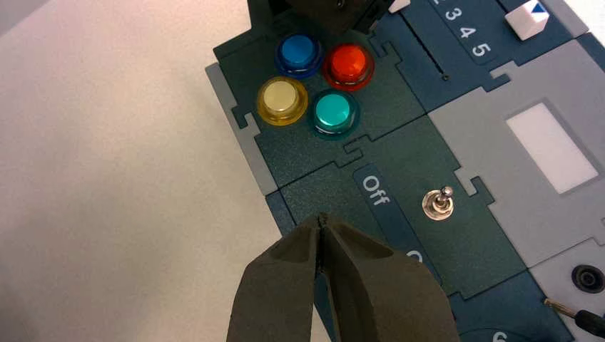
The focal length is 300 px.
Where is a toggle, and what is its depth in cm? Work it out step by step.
Pixel: (438, 203)
Opposite edges: (422, 205), (453, 202)
Size in the image = √((453 - 422)² + (205 - 202)²) = 31 px
True size ≈ 1.6 cm
Depth = focal length · true size / size in the image = 300 · 1.6 / 31 = 15.5 cm
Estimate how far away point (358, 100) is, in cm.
18.6
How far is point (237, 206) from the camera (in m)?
0.271
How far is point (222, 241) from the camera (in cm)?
26.5
